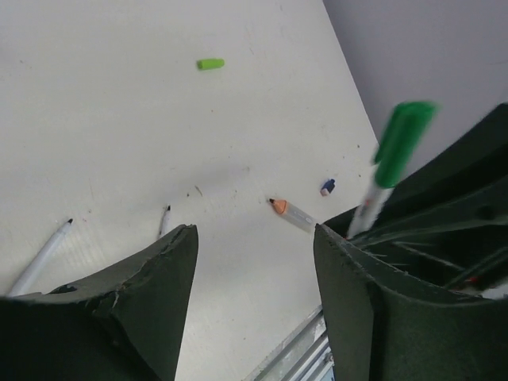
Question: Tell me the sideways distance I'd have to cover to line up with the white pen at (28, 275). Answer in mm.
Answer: Left 192 millimeters.

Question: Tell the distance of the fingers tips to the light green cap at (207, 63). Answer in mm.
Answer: Approximately 351 millimeters.

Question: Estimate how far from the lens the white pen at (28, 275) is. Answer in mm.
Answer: Approximately 261 millimeters.

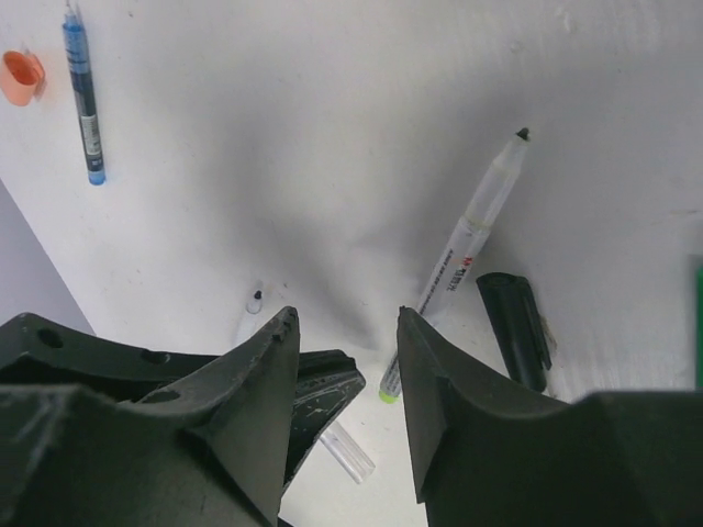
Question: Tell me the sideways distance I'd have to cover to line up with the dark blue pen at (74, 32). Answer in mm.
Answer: Left 148 millimeters.

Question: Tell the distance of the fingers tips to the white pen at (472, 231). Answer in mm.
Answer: Approximately 51 millimeters.

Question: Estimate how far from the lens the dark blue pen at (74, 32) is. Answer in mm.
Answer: Approximately 226 millimeters.

